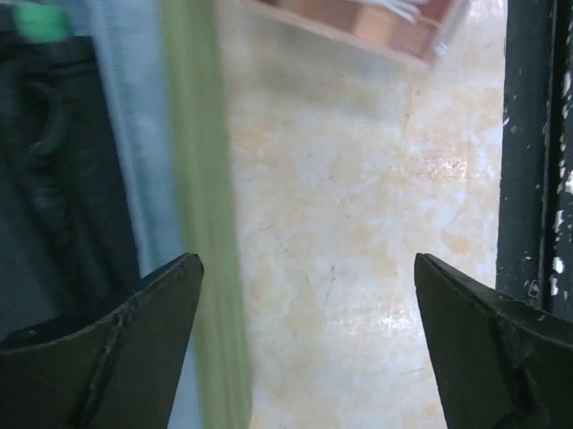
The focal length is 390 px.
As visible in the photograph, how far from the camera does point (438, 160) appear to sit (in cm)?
26.8

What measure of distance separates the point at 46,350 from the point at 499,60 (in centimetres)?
29.1

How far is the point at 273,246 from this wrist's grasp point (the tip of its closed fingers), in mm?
145

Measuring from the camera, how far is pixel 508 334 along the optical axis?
7.7cm

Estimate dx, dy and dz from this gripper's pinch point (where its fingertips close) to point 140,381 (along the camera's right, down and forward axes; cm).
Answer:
(-4.4, 2.2, -5.2)

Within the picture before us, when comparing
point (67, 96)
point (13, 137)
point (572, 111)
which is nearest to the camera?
point (13, 137)

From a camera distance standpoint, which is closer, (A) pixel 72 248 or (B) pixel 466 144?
(A) pixel 72 248

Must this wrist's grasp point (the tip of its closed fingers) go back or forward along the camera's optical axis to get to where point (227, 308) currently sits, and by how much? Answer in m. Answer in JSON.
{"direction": "forward", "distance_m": 0.076}

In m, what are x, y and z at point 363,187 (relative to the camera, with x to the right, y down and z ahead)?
(0.055, -0.020, 0.277)

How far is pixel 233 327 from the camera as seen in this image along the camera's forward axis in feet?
0.798

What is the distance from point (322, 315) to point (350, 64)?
185 millimetres

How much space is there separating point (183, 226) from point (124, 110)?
6.6cm

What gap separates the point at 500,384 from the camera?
0.266 ft

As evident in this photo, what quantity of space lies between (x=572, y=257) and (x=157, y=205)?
27.9 cm

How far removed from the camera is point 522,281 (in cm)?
27.5

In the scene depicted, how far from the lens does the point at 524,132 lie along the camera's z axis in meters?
0.264

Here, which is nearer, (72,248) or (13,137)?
(13,137)

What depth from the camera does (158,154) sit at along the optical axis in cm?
18.8

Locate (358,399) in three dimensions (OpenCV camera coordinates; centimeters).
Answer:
(5.7, 14.7, 30.4)

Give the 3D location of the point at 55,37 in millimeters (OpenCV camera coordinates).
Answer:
(-128, -99, 220)

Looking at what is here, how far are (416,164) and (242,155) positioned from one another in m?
0.126

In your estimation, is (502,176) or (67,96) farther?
(502,176)

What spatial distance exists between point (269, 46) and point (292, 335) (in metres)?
0.216

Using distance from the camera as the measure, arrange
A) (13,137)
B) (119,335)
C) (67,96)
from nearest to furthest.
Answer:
(119,335), (13,137), (67,96)

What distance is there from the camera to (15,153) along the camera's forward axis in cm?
19.1

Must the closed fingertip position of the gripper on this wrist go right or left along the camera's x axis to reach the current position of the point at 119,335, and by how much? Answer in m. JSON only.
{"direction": "left", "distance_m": 0.044}

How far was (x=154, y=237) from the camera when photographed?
0.198 metres
